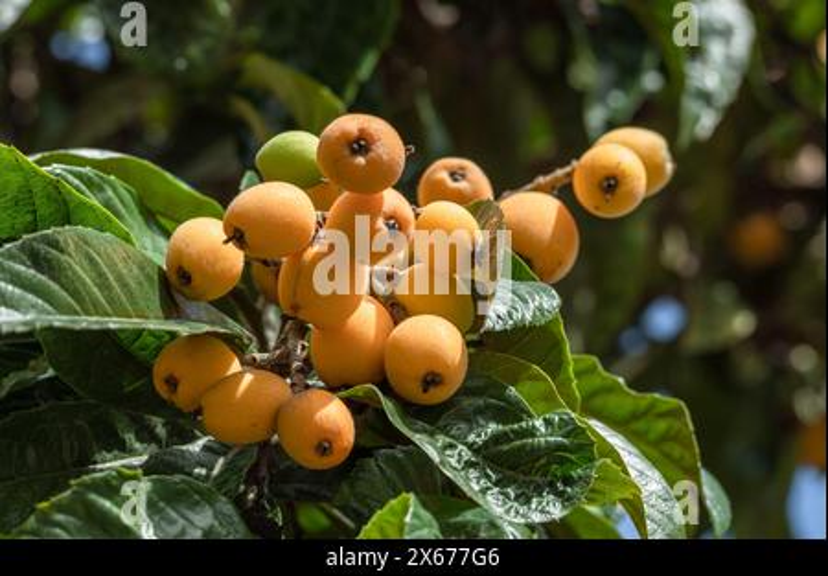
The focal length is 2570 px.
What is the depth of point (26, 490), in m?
1.023
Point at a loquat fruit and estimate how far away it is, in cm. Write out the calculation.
Location: (271, 219)
Edge pixels: (225, 225), (315, 216)
Size in pixels = sqrt((315 - 225)**2 + (225 - 216)**2) = 90 px
Actual size ~ 3.5 cm
Depth = focal length * actual size / size in pixels = 2570 * 3.5 / 90 = 99.9 cm
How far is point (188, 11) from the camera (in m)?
1.441
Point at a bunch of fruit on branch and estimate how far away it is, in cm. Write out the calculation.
Location: (352, 247)
Edge pixels: (153, 380), (654, 133)
Size in pixels = sqrt((654 - 153)**2 + (380 - 133)**2) = 559 px
Actual size ~ 21.8 cm
Depth = focal length * actual size / size in pixels = 2570 * 21.8 / 559 = 100.2 cm
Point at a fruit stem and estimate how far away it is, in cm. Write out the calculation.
Location: (549, 181)
Edge pixels: (503, 195), (576, 164)
Size in pixels = sqrt((576 - 503)**2 + (195 - 164)**2) = 79 px
Actual size ~ 3.5 cm
Depth = focal length * actual size / size in pixels = 2570 * 3.5 / 79 = 113.9 cm
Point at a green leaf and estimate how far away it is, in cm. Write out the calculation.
Location: (499, 448)
Edge pixels: (341, 392), (587, 486)
Size in pixels = sqrt((587 - 341)**2 + (486 - 392)**2) = 263 px
Actual size ~ 10.2 cm
Depth = focal length * actual size / size in pixels = 2570 * 10.2 / 263 = 99.7 cm
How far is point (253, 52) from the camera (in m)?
1.453
